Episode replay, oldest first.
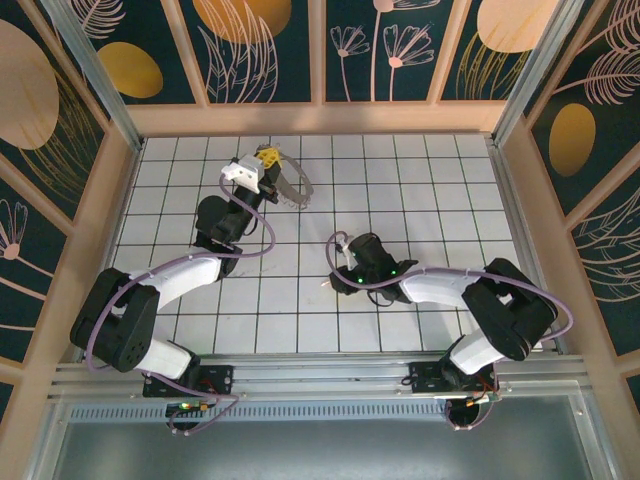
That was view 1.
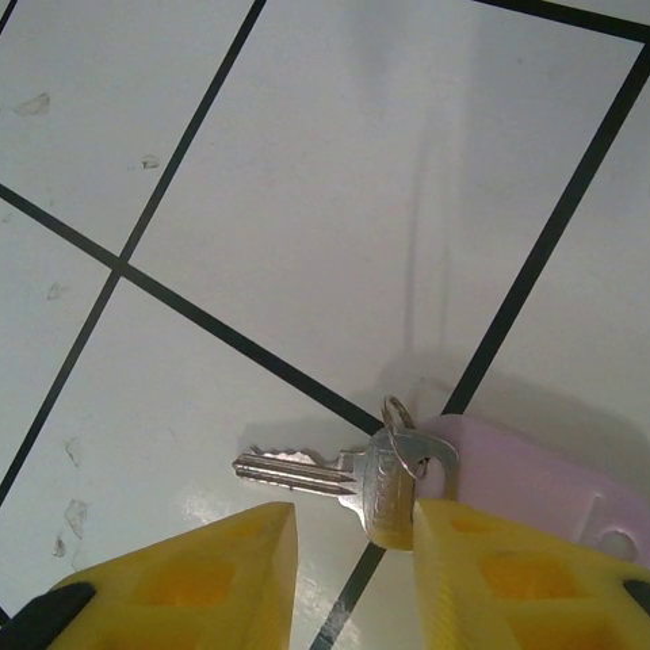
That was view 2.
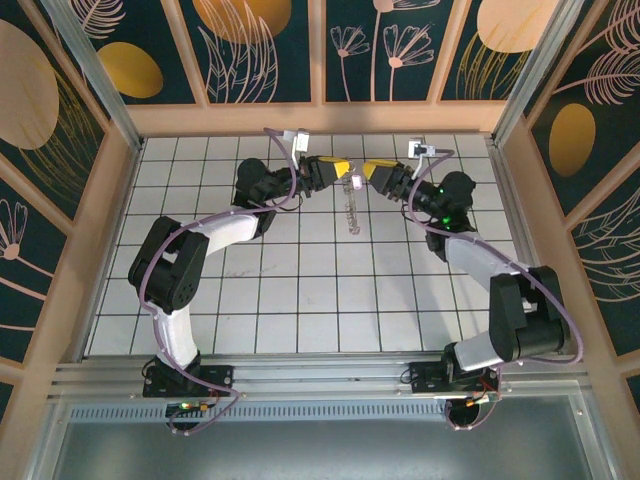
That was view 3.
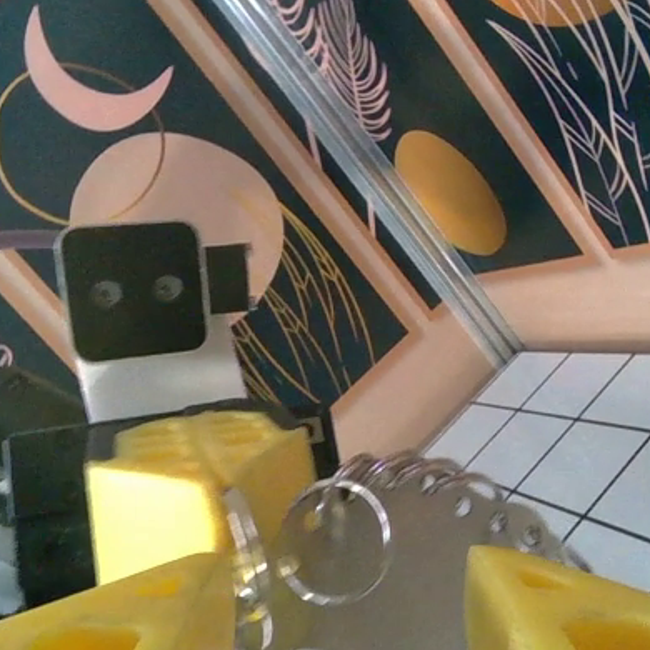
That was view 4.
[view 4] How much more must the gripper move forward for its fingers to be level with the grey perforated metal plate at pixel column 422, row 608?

1.6 centimeters.

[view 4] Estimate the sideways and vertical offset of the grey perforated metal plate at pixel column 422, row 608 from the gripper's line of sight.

Right: 1.4 centimeters and down: 2.4 centimeters.

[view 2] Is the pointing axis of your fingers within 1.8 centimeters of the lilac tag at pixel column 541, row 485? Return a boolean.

False

